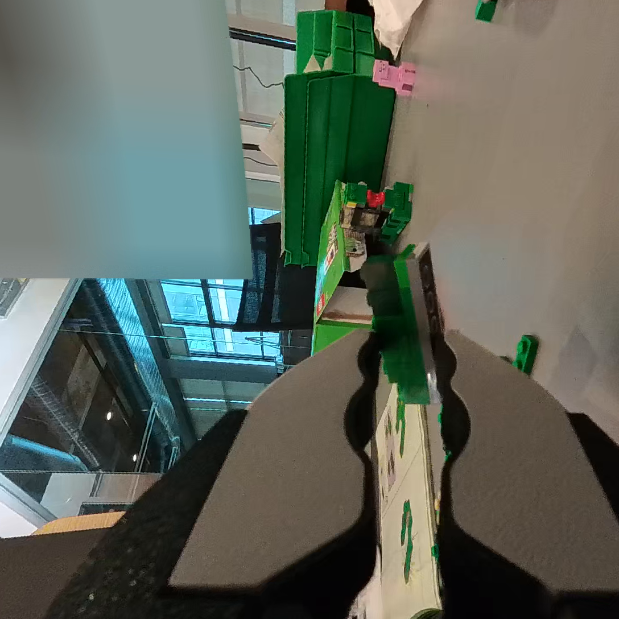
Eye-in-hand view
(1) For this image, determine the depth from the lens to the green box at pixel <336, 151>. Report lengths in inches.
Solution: The depth is 24.4 in.
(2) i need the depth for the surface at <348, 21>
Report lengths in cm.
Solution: It's 66.5 cm away.
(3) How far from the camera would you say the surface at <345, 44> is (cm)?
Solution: 61.9 cm, roughly.
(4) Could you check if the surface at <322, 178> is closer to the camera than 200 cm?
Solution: yes
